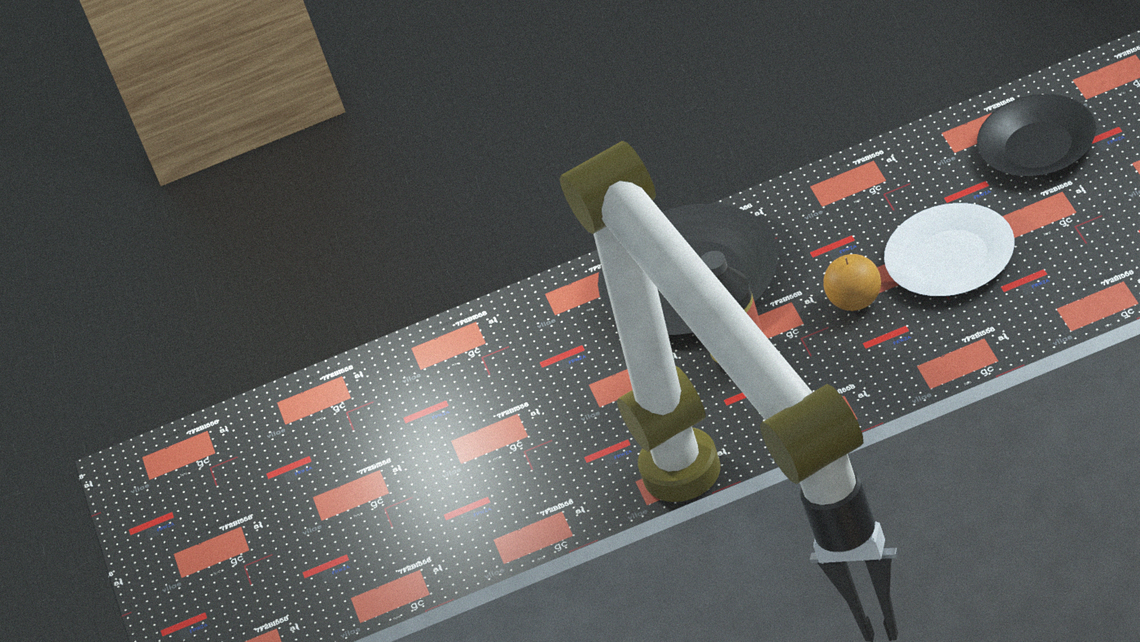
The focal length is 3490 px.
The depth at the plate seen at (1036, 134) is 4.2 meters.
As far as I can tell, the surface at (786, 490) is 3.6 meters from the camera.
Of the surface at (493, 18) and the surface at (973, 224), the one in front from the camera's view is the surface at (973, 224).
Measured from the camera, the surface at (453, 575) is 4.0 meters away.
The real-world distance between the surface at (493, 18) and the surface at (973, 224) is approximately 2.0 meters.
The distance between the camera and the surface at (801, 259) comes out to 4.2 meters.
